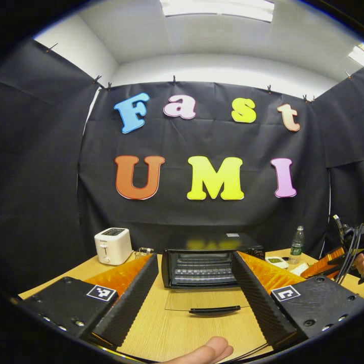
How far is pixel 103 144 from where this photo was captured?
3.061 ft

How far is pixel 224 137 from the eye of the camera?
37.46 inches

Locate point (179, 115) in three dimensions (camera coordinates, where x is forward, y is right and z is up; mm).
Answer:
(978, -27, 494)

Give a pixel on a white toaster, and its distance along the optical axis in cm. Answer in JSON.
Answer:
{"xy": [113, 245], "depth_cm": 58.2}

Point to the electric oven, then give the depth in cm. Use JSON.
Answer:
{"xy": [205, 265], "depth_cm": 56.6}

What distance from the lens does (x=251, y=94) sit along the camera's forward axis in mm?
974

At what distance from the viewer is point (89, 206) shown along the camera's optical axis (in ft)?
2.94

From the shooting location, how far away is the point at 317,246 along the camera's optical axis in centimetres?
76.7

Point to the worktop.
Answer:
(180, 328)

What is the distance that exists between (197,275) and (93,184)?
809 millimetres

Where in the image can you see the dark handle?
(214,309)

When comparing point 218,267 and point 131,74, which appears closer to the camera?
point 218,267

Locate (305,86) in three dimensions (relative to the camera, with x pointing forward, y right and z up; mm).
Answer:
(962, 1181, 1106)

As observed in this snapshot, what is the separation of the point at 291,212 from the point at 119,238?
3.273 ft

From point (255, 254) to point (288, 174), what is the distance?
2.379 feet

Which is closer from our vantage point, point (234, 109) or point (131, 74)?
point (234, 109)

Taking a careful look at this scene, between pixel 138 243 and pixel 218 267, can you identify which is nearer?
pixel 218 267

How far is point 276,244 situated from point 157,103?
1335mm

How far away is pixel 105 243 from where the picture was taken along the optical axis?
22.63 inches

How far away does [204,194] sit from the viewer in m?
0.92

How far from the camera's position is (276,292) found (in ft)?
0.18
